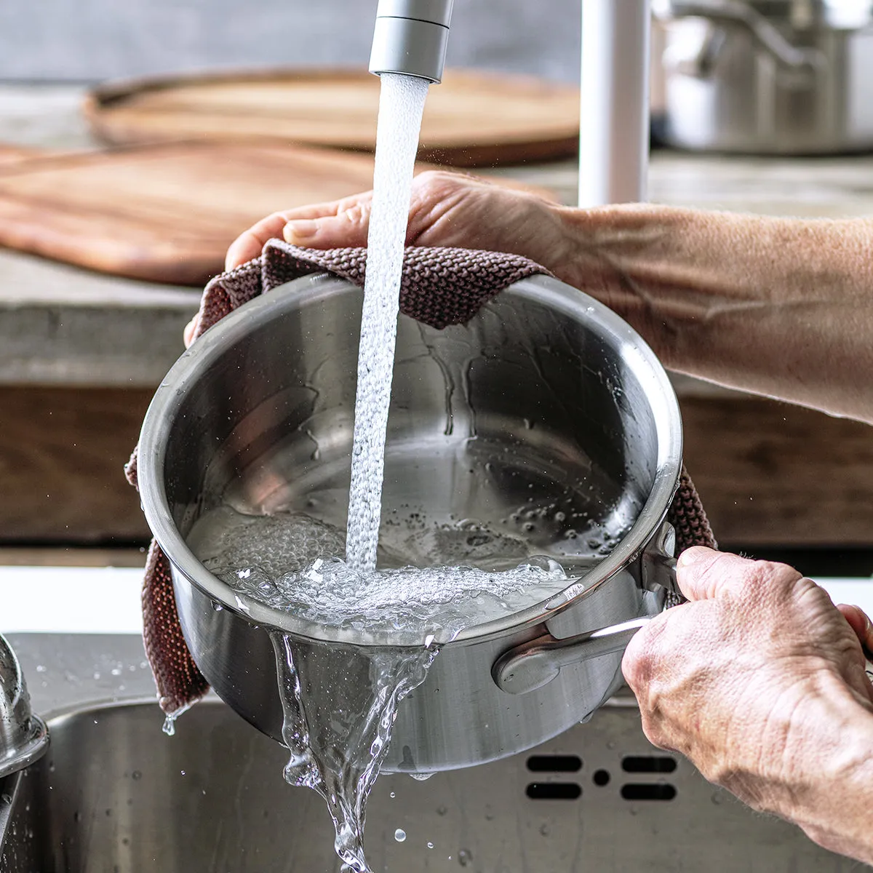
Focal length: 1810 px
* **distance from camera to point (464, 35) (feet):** 5.6
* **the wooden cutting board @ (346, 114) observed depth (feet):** 4.6
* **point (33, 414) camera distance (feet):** 3.7
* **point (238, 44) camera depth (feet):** 5.7
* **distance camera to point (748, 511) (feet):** 3.7
